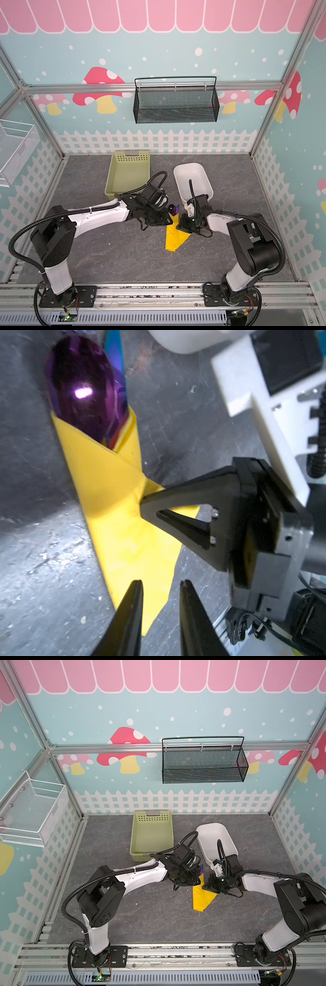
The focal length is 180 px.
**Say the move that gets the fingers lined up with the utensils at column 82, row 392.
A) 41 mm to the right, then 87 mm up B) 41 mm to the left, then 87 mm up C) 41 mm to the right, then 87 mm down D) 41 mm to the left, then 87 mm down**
B)

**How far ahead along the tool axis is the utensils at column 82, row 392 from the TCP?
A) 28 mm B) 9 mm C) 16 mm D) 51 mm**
D)

